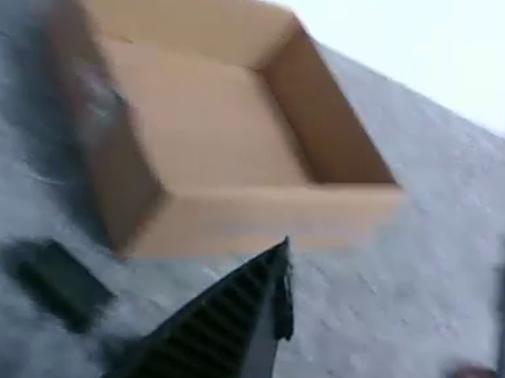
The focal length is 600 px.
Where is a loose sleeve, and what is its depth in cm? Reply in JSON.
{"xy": [58, 278], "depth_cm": 21.5}
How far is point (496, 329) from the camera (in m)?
0.390
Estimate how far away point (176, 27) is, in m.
0.354
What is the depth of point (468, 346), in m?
0.360
